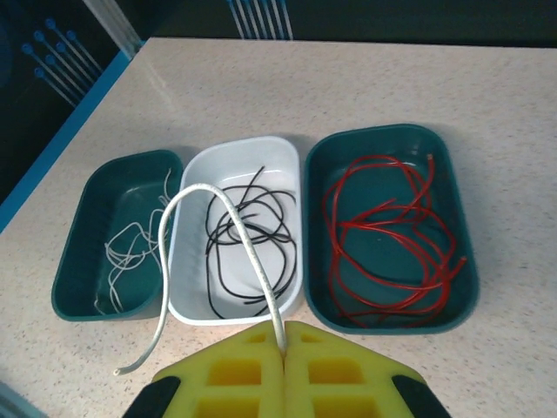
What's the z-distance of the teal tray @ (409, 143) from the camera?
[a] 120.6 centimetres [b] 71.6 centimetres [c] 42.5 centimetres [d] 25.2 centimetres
c
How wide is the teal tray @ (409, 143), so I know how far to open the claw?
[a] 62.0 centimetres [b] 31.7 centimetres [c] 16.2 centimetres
c
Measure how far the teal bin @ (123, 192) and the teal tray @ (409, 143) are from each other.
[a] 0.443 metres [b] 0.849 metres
a
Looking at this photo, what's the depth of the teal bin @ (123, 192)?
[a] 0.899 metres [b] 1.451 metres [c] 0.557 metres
c
